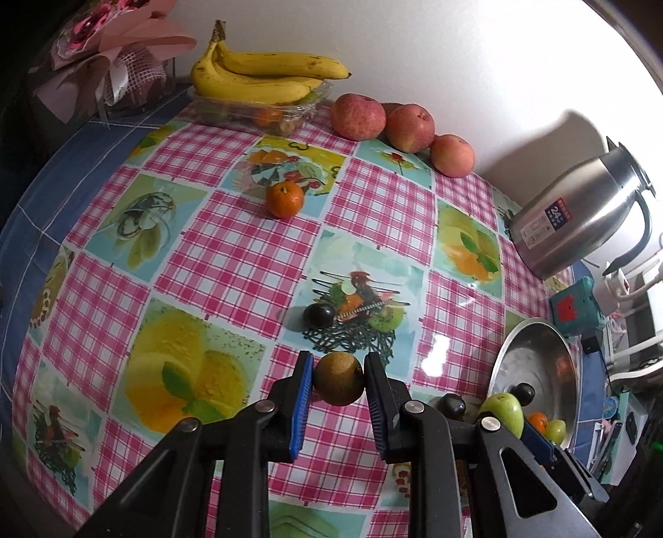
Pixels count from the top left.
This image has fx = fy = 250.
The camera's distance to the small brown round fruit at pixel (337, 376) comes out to 10.9 cm.
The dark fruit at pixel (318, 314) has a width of 2.5 cm.
